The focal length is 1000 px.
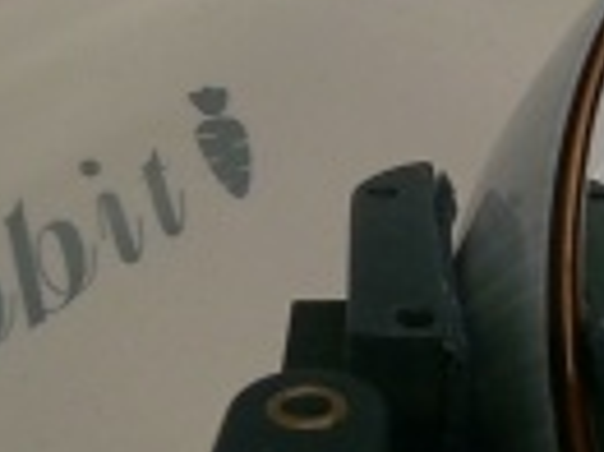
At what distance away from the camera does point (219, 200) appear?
0.158 metres

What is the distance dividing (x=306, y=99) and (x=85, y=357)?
0.057m

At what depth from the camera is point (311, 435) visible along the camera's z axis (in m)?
0.060

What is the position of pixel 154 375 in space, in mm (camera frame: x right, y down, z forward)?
(-21, 21, 144)

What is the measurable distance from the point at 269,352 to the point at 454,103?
59 millimetres

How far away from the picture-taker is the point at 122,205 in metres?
0.154

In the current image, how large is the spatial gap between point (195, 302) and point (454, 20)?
0.247 feet

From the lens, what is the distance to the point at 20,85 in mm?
158

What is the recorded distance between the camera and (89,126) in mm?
158

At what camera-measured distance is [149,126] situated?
16.0 centimetres

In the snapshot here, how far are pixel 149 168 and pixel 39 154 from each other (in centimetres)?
1.6

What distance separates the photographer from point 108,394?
0.142 metres

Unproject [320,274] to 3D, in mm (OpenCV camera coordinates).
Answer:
(3, 7, 157)

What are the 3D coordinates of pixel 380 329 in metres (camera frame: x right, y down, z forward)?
(0.006, 0.007, 0.069)

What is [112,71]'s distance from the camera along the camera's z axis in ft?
0.535

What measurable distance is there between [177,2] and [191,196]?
1.44 inches

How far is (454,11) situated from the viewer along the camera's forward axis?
18.7 cm
